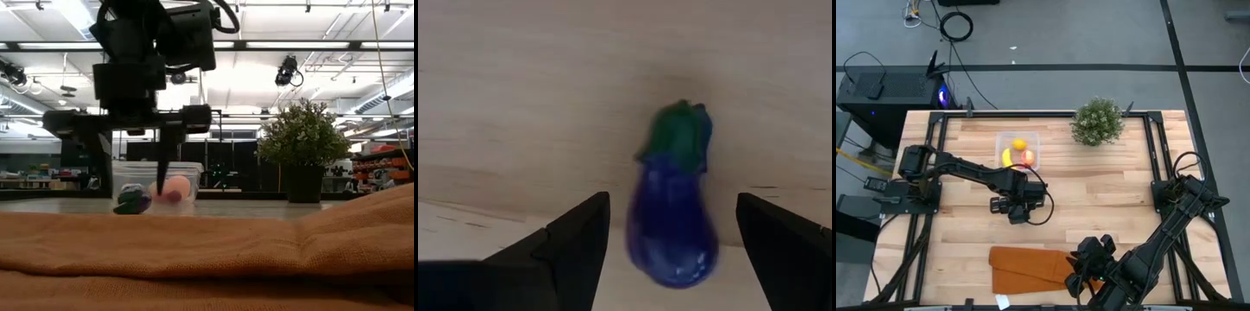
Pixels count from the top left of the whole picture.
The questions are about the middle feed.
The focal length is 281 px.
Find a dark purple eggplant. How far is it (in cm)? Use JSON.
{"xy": [671, 228], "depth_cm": 10.2}
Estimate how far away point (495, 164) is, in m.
0.130
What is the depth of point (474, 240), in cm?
14.0
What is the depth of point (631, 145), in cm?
12.3
